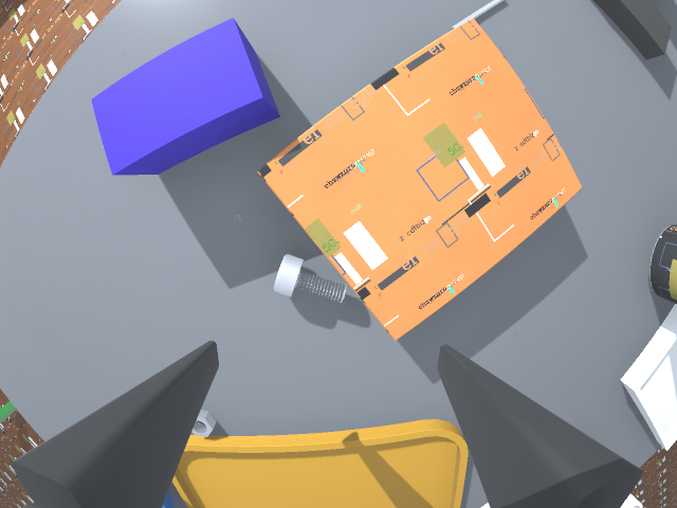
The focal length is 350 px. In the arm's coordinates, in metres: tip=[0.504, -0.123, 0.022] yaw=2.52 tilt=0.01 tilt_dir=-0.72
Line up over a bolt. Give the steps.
Bolt: pixel (295, 278)
Going straight down, the gripper lands at: (330, 303)
Offset right in the image ≈ -0.019 m
Offset up in the image ≈ 0.022 m
Image right, in the arm's axes = (cos(yaw), sin(yaw)) = (cos(2.52), sin(2.52)) = (-0.813, 0.582)
Image up, in the arm's axes = (-sin(yaw), cos(yaw)) = (-0.582, -0.813)
Move = offset right × image right + offset up × image up = -0.019 × (-0.813, 0.582) + 0.022 × (-0.582, -0.813) = (0.003, -0.029) m
Target = tip + move = (0.504, -0.123) + (0.003, -0.029) = (0.507, -0.152) m
Distance to move = √(0.003² + (-0.029)²) = 0.029 m
Lined up before moving (within 0.02 m)? 0.029 ≥ 0.02, so no
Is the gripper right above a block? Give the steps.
Block: pixel (184, 103)
Going straight down, the gripper lands at: (330, 303)
Offset right in the image ≈ -0.070 m
Offset up in the image ≈ 0.112 m
Image right, in the arm's axes = (cos(yaw), sin(yaw)) = (cos(2.52), sin(2.52)) = (-0.813, 0.582)
Image up, in the arm's axes = (-sin(yaw), cos(yaw)) = (-0.582, -0.813)
Move = offset right × image right + offset up × image up = -0.070 × (-0.813, 0.582) + 0.112 × (-0.582, -0.813) = (-0.008, -0.132) m
Target = tip + move = (0.504, -0.123) + (-0.008, -0.132) = (0.496, -0.255) m
Distance to move = √((-0.008)² + (-0.132)²) = 0.132 m
Lined up (within 0.02 m)? 0.132 ≥ 0.02, so no
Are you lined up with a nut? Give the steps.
Nut: pixel (201, 428)
Going straight down, the gripper lands at: (330, 303)
Offset right in the image ≈ -0.099 m
Offset up in the image ≈ -0.108 m
Image right, in the arm's axes = (cos(yaw), sin(yaw)) = (cos(2.52), sin(2.52)) = (-0.813, 0.582)
Image up, in the arm's axes = (-sin(yaw), cos(yaw)) = (-0.582, -0.813)
Move = offset right × image right + offset up × image up = -0.099 × (-0.813, 0.582) + (-0.108) × (-0.582, -0.813) = (0.143, 0.030) m
Target = tip + move = (0.504, -0.123) + (0.143, 0.030) = (0.647, -0.093) m
Distance to move = √(0.143² + 0.030²) = 0.146 m
Lined up (within 0.02 m)? 0.146 ≥ 0.02, so no
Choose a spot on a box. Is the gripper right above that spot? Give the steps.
Box: pixel (425, 177)
Going straight down, the gripper lands at: (330, 303)
Offset right in the image ≈ 0.045 m
Offset up in the image ≈ 0.079 m
Image right, in the arm's axes = (cos(yaw), sin(yaw)) = (cos(2.52), sin(2.52)) = (-0.813, 0.582)
Image up, in the arm's axes = (-sin(yaw), cos(yaw)) = (-0.582, -0.813)
Move = offset right × image right + offset up × image up = 0.045 × (-0.813, 0.582) + 0.079 × (-0.582, -0.813) = (-0.083, -0.038) m
Target = tip + move = (0.504, -0.123) + (-0.083, -0.038) = (0.421, -0.161) m
Distance to move = √((-0.083)² + (-0.038)²) = 0.091 m
Lined up (within 0.02 m)? 0.091 ≥ 0.02, so no
